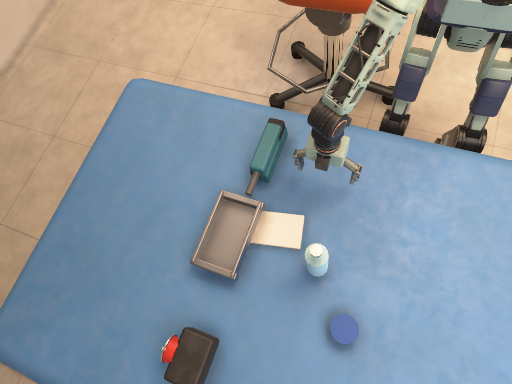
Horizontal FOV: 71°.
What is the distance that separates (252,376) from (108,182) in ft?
2.47

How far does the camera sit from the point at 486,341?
85.7 centimetres

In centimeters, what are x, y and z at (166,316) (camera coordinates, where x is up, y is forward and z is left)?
(-34.8, 100.7, 25.0)

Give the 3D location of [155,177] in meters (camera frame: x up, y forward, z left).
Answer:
(0.047, 1.177, 0.328)

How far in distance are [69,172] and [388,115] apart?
5.867 ft

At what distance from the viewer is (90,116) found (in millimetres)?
2262

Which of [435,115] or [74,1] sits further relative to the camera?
[74,1]

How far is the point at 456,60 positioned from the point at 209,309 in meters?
1.88

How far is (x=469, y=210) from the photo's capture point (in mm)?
972

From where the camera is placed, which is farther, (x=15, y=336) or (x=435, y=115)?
(x=435, y=115)

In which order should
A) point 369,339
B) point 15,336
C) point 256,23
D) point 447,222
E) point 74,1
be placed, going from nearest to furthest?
point 369,339
point 447,222
point 15,336
point 256,23
point 74,1

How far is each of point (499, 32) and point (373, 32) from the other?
63.6cm

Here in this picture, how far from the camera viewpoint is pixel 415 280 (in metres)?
0.93

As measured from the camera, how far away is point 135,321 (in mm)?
1017

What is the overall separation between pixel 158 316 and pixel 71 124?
1719mm

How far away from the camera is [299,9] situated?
2289 millimetres

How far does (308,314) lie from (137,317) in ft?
1.58

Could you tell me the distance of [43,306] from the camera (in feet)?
3.54

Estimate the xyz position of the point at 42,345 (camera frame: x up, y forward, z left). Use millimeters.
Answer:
(-442, 1037, 615)

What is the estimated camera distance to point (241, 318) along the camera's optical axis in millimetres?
971

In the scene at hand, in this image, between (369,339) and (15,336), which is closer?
(369,339)

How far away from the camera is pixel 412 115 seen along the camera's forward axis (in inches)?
74.40

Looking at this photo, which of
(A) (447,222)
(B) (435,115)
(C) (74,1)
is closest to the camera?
(A) (447,222)
